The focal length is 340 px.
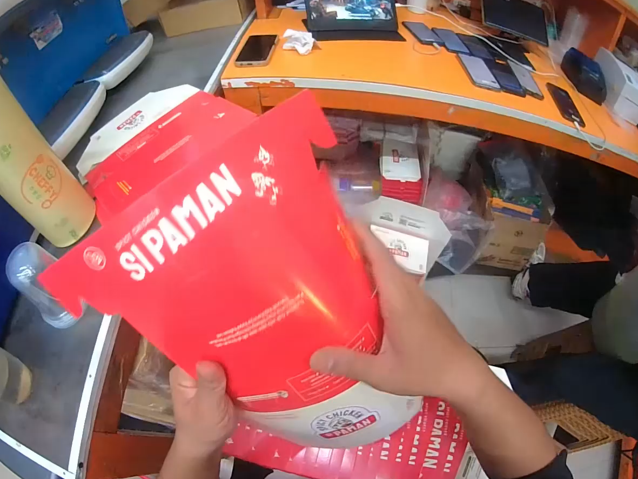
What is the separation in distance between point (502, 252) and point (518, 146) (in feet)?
1.356

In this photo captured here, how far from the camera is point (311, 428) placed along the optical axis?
1.001 ft

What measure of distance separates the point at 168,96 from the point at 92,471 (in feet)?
2.236

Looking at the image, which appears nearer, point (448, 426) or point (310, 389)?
point (310, 389)

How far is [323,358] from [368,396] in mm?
92

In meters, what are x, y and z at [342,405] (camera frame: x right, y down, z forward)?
(0.025, 0.153, 0.284)

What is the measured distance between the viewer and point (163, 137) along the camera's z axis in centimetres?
51.9

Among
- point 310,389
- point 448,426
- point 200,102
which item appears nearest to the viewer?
point 310,389

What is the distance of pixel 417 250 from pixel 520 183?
58.3 cm

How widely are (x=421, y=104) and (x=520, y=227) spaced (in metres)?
0.623

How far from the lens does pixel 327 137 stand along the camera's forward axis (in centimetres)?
24.7

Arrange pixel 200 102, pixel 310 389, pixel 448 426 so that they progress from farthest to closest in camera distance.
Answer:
pixel 200 102 > pixel 448 426 > pixel 310 389

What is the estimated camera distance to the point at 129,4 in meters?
0.756

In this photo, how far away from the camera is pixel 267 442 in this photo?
403 mm

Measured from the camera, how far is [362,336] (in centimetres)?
26.7

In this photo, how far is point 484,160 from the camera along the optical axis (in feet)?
3.737

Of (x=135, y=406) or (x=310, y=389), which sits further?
(x=135, y=406)

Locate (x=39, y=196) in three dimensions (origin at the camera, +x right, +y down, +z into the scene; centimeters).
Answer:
(-37.3, -6.6, 33.1)

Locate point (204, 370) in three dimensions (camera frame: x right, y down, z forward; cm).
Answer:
(-8.4, 9.9, 22.7)

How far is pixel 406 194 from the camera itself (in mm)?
900

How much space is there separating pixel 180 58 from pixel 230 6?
0.230m

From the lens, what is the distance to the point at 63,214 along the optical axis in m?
0.387
